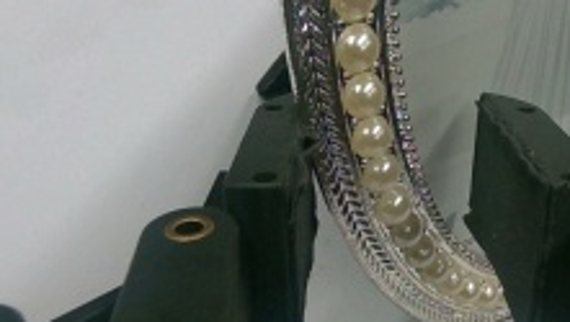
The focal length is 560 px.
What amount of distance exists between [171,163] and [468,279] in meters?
0.116

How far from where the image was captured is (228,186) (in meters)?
0.079

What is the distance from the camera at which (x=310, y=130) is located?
0.292 ft

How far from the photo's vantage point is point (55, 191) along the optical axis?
186 mm

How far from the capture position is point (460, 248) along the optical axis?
0.338 ft

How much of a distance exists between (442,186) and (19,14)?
0.651 ft

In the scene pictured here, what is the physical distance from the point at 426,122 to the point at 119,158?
0.400 ft

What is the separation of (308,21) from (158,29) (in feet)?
0.539

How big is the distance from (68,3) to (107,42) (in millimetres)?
31

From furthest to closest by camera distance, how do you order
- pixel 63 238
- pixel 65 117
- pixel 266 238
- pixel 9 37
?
1. pixel 9 37
2. pixel 65 117
3. pixel 63 238
4. pixel 266 238

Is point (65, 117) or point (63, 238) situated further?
point (65, 117)

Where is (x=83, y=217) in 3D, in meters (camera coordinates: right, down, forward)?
(-0.060, 0.017, 0.180)

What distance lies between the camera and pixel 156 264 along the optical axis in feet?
0.234

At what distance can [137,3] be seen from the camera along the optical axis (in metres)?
0.244

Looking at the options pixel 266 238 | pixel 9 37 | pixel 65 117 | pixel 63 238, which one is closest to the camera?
pixel 266 238

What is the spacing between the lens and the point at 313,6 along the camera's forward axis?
81 mm

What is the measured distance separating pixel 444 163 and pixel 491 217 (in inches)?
0.68

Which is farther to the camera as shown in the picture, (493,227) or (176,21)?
(176,21)

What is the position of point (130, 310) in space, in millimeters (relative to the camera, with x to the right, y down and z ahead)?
(-17, 16, 64)

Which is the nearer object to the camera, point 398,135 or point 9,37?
point 398,135

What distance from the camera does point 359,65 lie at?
0.082 m

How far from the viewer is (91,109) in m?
0.207

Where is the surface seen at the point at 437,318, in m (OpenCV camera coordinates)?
(0.031, 0.032, 0.110)
